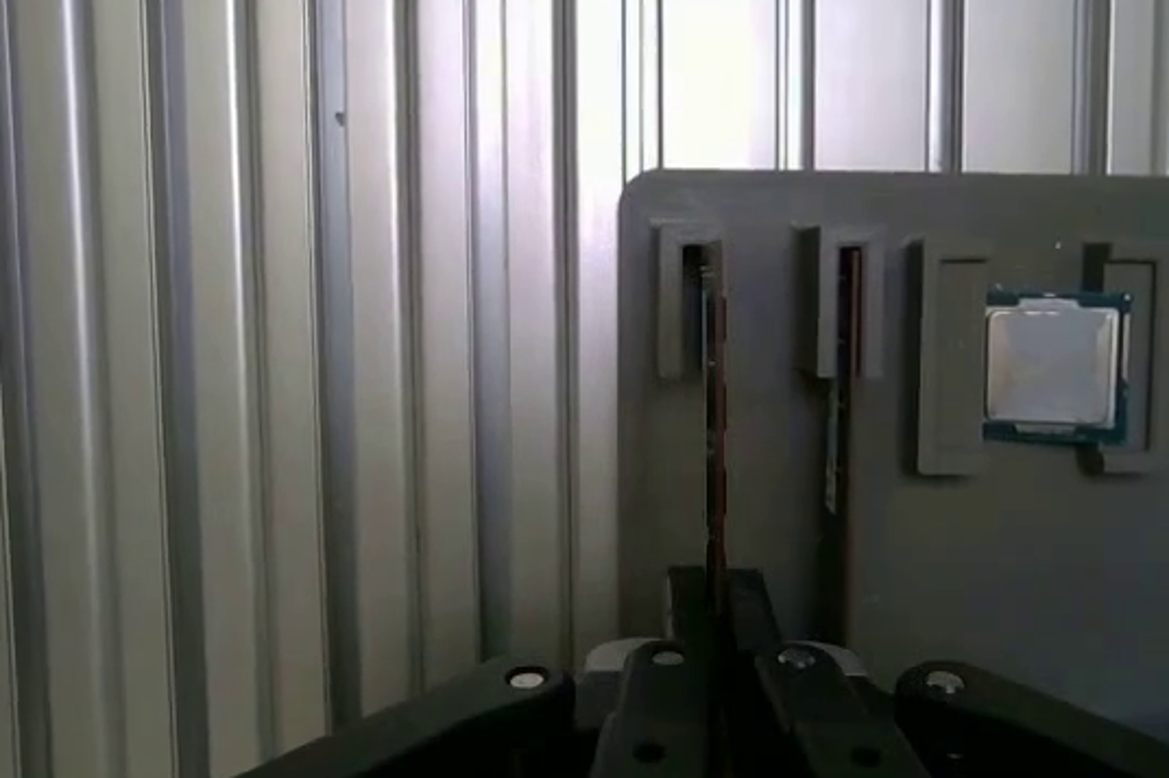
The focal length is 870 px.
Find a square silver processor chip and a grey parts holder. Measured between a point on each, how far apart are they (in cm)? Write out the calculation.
Square silver processor chip: at (1054, 378), depth ≈ 21.0 cm
Grey parts holder: at (1058, 567), depth ≈ 22.3 cm
Offset across the image ≈ 5.1 cm
Depth offset = 22.3 − 21.0 = 1.3 cm
Straight-line distance = √(offset across the image² + depth offset²) = √(5.1² + 1.3²) = 5.3 cm
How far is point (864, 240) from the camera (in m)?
0.193
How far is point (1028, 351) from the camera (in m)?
0.211
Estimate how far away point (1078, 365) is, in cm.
20.9
